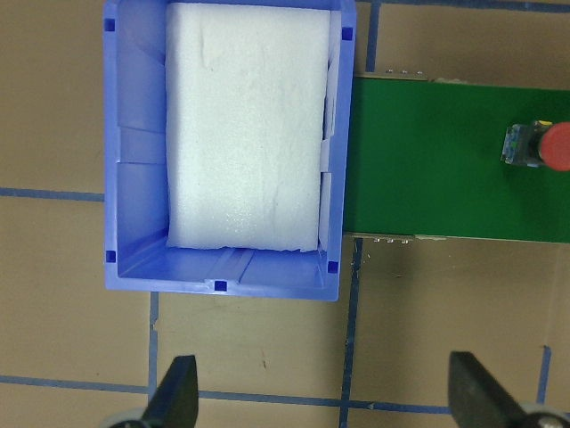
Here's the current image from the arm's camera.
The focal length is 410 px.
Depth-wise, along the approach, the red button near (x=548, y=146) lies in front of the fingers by 17 centimetres.
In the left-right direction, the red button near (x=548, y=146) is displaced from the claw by 19 centimetres right.
